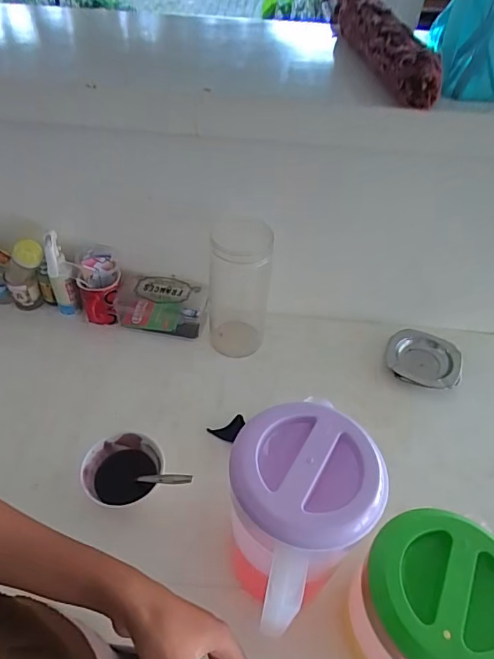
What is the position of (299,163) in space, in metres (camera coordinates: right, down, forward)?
(0.073, -0.232, 0.644)

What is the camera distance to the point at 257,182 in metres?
0.685

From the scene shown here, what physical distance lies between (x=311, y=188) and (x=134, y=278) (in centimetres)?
33.0

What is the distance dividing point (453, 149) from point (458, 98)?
0.200 ft

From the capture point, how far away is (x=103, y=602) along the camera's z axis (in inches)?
13.30

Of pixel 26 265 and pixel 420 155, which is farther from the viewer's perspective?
pixel 26 265

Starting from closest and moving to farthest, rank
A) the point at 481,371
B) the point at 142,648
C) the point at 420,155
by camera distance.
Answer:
the point at 142,648, the point at 420,155, the point at 481,371

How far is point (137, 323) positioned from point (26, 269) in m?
0.205

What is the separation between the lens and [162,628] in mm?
325

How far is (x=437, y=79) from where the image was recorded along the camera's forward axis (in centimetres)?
51.4

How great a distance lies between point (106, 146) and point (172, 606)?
1.815 ft

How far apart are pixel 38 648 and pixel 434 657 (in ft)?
0.994

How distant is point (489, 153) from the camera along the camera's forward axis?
24.61 inches

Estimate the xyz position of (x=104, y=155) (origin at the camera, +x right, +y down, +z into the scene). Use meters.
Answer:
(-0.197, -0.241, 0.633)

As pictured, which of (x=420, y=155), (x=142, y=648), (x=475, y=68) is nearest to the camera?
(x=142, y=648)

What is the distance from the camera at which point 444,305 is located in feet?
2.725

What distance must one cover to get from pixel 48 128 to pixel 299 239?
411mm

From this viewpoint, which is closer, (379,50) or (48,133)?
(379,50)

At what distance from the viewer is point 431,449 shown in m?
0.670

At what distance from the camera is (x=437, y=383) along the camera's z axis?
2.382 feet

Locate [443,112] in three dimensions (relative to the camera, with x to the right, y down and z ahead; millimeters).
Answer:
(245, -272, 581)

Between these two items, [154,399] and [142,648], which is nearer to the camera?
[142,648]

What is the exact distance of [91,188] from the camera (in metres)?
0.687
